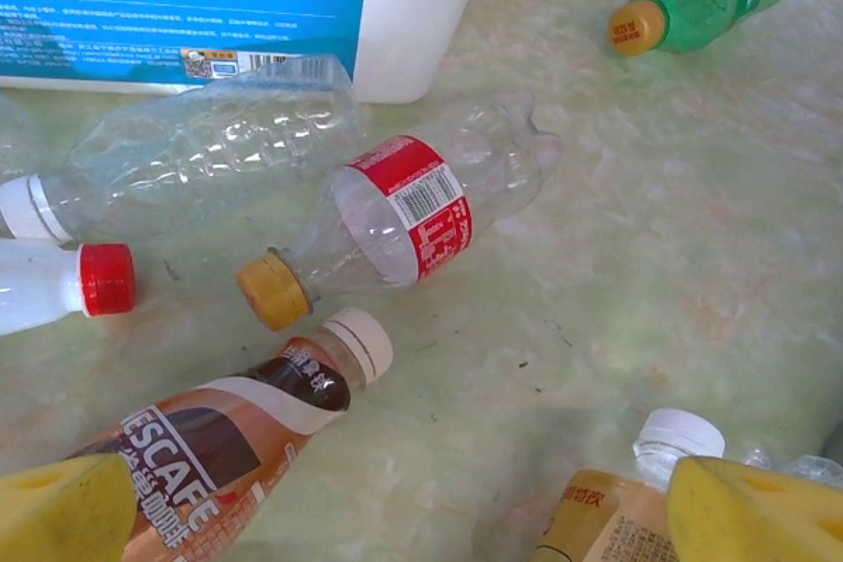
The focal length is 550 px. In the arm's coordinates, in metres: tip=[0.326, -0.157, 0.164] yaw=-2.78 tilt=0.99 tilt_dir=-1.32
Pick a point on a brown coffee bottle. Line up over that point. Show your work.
Brown coffee bottle: at (210, 447)
Going straight down, the gripper lands at: (334, 511)
Gap right in the image ~ -0.045 m
Gap up in the image ~ 0.014 m
Image right, in the arm's axes = (cos(yaw), sin(yaw)) = (cos(-2.78), sin(-2.78)) = (-0.935, -0.354)
Image up, in the arm's axes = (-sin(yaw), cos(yaw)) = (0.354, -0.935)
Move = gap right * image right + gap up * image up = -0.045 * (-0.935, -0.354) + 0.014 * (0.354, -0.935) = (0.047, 0.003) m
Goal = tip + move = (0.326, -0.157) + (0.047, 0.003) = (0.373, -0.154) m
Distance to move = sqrt(0.047**2 + 0.003**2) = 0.047 m
Lined up to begin with (within 0.02 m)? 0.047 >= 0.02, so no
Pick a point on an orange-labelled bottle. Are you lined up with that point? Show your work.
Orange-labelled bottle: at (604, 545)
Going straight down, the gripper lands at: (334, 511)
Gap right in the image ~ 0.085 m
Gap up in the image ~ -0.012 m
Image right, in the arm's axes = (cos(yaw), sin(yaw)) = (cos(-2.78), sin(-2.78)) = (-0.935, -0.354)
Image up, in the arm's axes = (-sin(yaw), cos(yaw)) = (0.354, -0.935)
Move = gap right * image right + gap up * image up = 0.085 * (-0.935, -0.354) + (-0.012) * (0.354, -0.935) = (-0.084, -0.019) m
Goal = tip + move = (0.326, -0.157) + (-0.084, -0.019) = (0.242, -0.176) m
Distance to move = sqrt((-0.084)**2 + (-0.019)**2) = 0.086 m
Lined up (within 0.02 m)? 0.086 >= 0.02, so no
